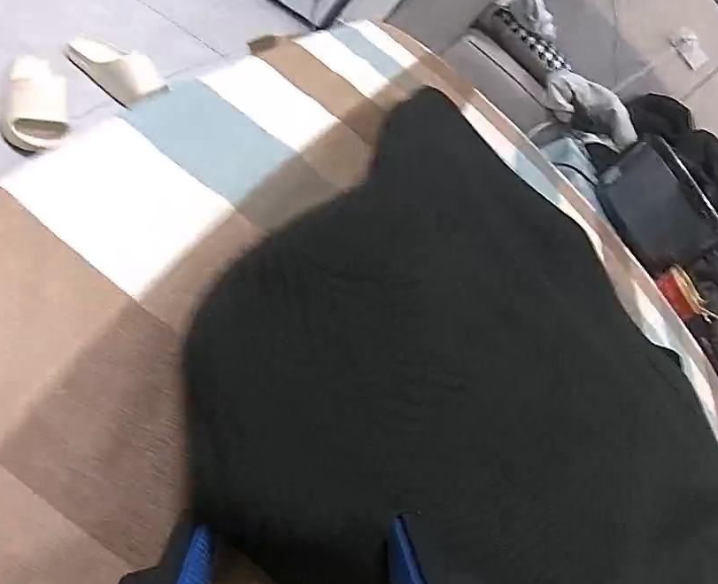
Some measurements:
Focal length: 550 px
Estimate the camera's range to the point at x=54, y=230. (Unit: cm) Somewhere near 17.0 centimetres.
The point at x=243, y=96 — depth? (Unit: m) Approximately 0.300 metres.
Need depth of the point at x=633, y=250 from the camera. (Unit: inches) It's about 49.4 inches away.
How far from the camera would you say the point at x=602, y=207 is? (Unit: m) Looks like 1.311 metres.
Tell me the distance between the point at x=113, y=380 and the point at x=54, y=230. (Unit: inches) Roughly 2.4 inches.
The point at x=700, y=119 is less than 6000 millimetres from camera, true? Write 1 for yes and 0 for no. 1
